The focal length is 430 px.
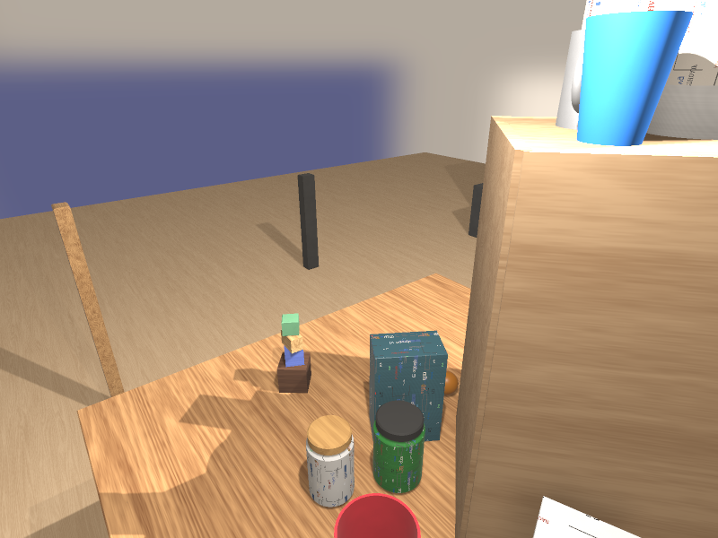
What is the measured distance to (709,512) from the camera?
0.40 meters

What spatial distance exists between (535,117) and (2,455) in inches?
73.14

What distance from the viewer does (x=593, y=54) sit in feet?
1.02

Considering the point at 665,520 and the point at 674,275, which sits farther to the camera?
the point at 665,520

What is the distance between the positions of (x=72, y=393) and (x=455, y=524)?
1723mm

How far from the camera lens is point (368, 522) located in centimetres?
51.8

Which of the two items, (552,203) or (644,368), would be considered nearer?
(552,203)

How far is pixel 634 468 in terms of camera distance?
15.62 inches

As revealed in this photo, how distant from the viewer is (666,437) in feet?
1.24

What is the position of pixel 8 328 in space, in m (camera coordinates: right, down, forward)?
(-1.738, 0.296, 2.153)

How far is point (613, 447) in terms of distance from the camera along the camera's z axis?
1.287ft

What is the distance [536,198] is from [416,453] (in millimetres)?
397

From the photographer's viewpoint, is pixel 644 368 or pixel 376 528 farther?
pixel 376 528

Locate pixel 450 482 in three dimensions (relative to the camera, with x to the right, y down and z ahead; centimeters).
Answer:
(13.0, 30.5, 61.9)

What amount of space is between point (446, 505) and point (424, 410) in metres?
0.13

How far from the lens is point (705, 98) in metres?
0.34

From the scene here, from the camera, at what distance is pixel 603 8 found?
1.377ft
